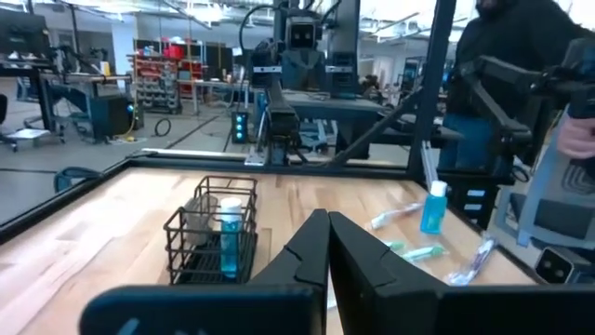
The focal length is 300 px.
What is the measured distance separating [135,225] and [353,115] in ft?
2.924

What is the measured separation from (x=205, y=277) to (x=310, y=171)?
0.481 metres

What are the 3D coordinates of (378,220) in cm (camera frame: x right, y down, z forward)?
(14.9, 9.4, 57.0)

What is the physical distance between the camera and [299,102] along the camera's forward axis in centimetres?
119.1

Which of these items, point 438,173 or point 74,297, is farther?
point 438,173

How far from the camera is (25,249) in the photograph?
41.6cm

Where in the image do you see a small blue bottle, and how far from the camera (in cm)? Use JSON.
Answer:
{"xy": [434, 207], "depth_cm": 52.5}

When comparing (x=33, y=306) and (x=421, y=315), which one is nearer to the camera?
(x=421, y=315)

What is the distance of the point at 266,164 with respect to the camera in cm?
79.8

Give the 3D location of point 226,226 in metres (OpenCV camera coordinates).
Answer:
(-0.087, 0.066, 0.353)

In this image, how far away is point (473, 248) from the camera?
512 millimetres

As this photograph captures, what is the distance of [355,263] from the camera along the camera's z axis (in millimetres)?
69

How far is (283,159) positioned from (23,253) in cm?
53.5

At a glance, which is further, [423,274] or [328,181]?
[328,181]

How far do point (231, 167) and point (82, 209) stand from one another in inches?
13.33

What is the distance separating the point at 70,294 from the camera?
350mm

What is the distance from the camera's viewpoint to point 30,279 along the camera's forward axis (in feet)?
1.201

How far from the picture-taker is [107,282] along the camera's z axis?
1.224ft
